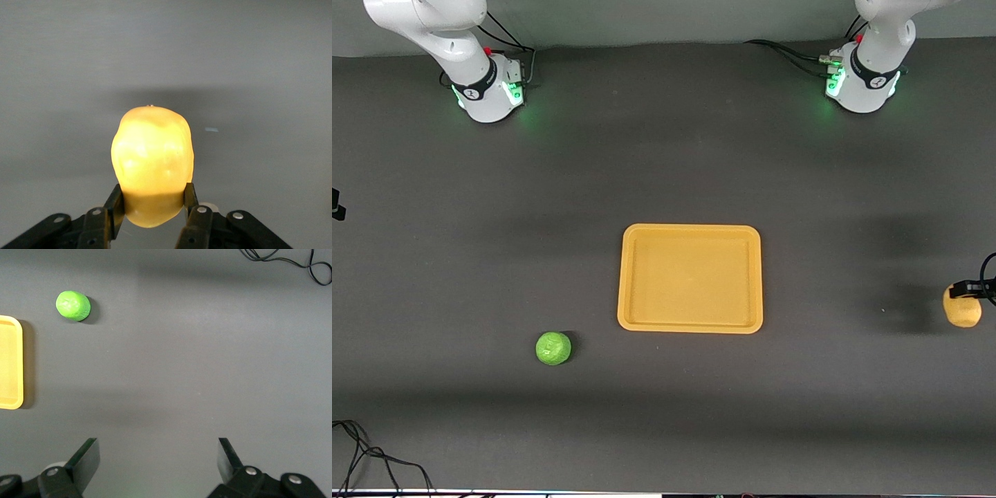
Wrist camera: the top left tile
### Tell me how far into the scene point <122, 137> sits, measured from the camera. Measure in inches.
about 5.2 in

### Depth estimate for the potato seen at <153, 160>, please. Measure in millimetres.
about 127 mm

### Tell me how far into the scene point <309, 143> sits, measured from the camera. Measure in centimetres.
about 32.2 cm

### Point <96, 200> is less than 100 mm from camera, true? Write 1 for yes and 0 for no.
0

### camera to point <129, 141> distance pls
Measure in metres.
about 0.129 m

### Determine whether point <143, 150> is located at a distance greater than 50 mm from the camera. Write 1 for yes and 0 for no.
1

